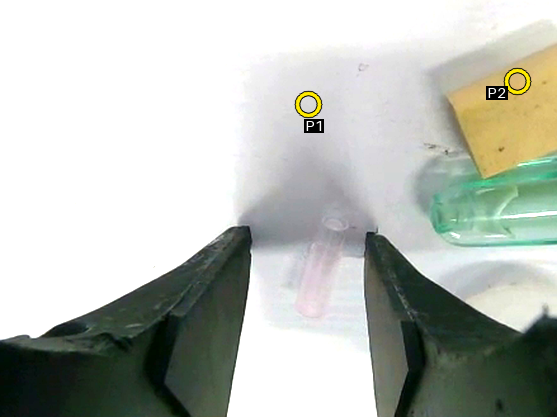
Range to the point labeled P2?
11.2 centimeters
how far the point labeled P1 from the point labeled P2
5.2 centimeters
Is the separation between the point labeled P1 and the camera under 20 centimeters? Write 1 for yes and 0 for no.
1
